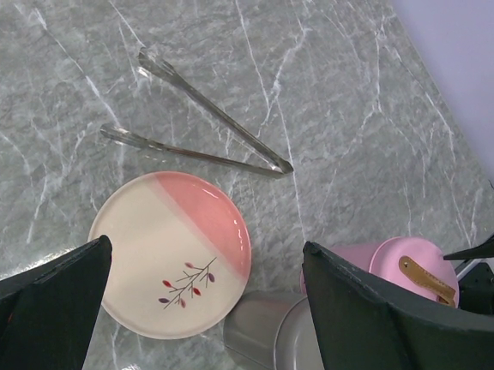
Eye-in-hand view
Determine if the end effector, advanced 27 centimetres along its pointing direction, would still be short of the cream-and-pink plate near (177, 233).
No
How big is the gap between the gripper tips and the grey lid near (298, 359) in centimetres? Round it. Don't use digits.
Nineteen centimetres
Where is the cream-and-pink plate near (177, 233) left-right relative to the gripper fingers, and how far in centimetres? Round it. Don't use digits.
Five centimetres to the left
